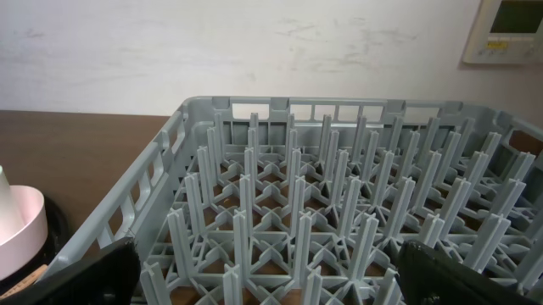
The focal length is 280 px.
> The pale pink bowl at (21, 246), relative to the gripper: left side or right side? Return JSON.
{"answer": "left"}
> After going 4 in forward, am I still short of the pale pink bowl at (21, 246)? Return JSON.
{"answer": true}
